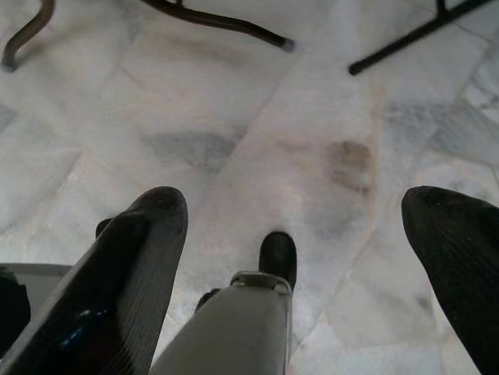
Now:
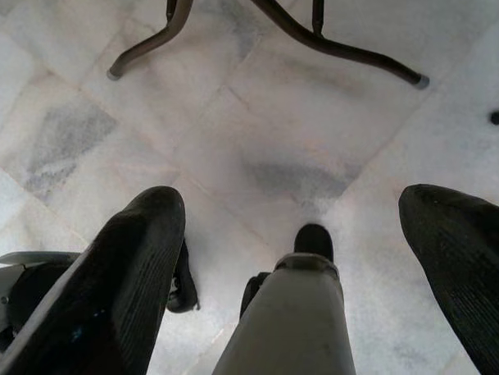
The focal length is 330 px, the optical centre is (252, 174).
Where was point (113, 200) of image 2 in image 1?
[19, 188]
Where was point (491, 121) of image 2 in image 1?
[350, 72]
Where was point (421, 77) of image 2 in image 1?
[286, 41]
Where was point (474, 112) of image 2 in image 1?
[336, 67]
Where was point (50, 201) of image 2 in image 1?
out of view
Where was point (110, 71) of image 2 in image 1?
[3, 64]
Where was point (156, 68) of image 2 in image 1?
[50, 58]
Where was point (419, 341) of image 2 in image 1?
[313, 273]
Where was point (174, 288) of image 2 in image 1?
hidden
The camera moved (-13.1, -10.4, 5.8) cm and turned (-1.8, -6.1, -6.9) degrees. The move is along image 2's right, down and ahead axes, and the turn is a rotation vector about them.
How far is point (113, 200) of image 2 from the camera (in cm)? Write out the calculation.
Same point in image 1: (19, 188)
Lens distortion: small
With the camera's turn undone = (19, 188) rotated by (1.8, 6.1, 6.9) degrees = (69, 153)
Parallax in y = 153 - 200 = -47 px
Pixels from centre = 153 - 174 = -21 px
Depth = (focal length * move down - pixels from centre * move ahead) / parallax = (330 * (-10.4) - (-21) * 5.8) / (-47) = (-3432 - (-121.8)) / (-47) = -3310.2 / (-47) = 70.4 cm
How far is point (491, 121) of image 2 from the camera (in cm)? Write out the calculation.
Same point in image 1: (350, 72)
Lens distortion: small
With the camera's turn undone = (350, 72) rotated by (1.8, 6.1, 6.9) degrees = (404, 71)
Parallax in x = 404 - 491 = -87 px
Pixels from centre = 404 - 252 = 152 px
Depth = (focal length * move right - pixels from centre * move ahead) / parallax = (330 * (-13.1) - 152 * 5.8) / (-87) = (-4323 - 881.6) / (-87) = -5204.6 / (-87) = 59.8 cm
